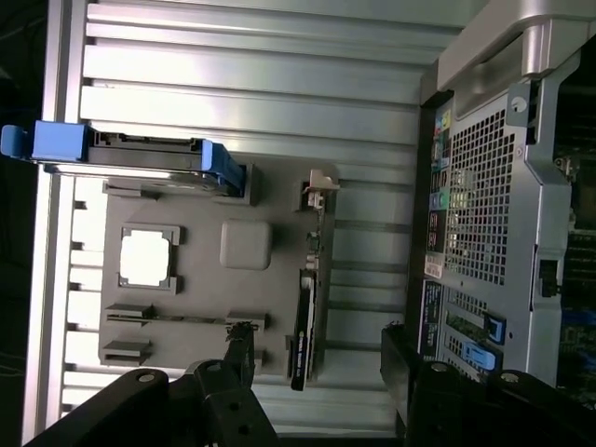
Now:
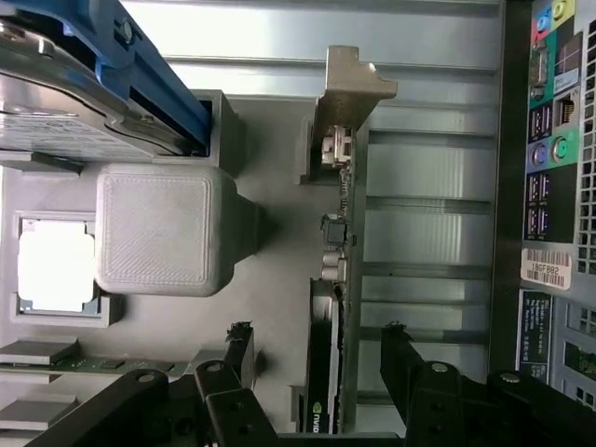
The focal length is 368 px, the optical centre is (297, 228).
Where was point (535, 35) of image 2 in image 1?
[436, 129]
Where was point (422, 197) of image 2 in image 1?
[369, 222]
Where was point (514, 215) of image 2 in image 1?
[421, 235]
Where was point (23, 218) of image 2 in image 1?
[124, 227]
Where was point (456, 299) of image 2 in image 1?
[388, 285]
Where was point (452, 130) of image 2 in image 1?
[389, 181]
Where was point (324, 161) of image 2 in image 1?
[309, 204]
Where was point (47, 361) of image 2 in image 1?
[140, 314]
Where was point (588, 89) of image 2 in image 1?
[452, 170]
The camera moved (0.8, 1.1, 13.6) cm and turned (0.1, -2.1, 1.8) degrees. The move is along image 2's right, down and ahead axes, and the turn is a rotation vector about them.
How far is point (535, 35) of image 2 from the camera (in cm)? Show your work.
In image 1: (436, 129)
Lens distortion: small
Without the rotation = (436, 129) rotated by (-0.1, 2.1, -1.8) degrees = (448, 124)
Shift in y = 124 − 35 = 89 px
Pixels from centre = 124 − 228 = -104 px
Depth = (focal length × move down − pixels from centre × move ahead) ÷ shift = (368 × 1.1 − (-104) × 13.6) ÷ 89 = (404.8 − (-1414.4)) ÷ 89 = 1819.2 ÷ 89 = 20.4 cm
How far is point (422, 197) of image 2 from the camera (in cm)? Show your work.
In image 1: (369, 222)
Lens distortion: small
Without the rotation = (369, 222) rotated by (-0.1, 2.1, -1.8) degrees = (383, 220)
Shift in x = 383 − 422 = -39 px
Pixels from centre = 383 − 297 = 86 px
Depth = (focal length × move right − pixels from centre × move ahead) ÷ shift = (368 × 0.8 − 86 × 13.6) ÷ (-39) = (294.4 − 1169.6) ÷ (-39) = -875.2 ÷ (-39) = 22.4 cm
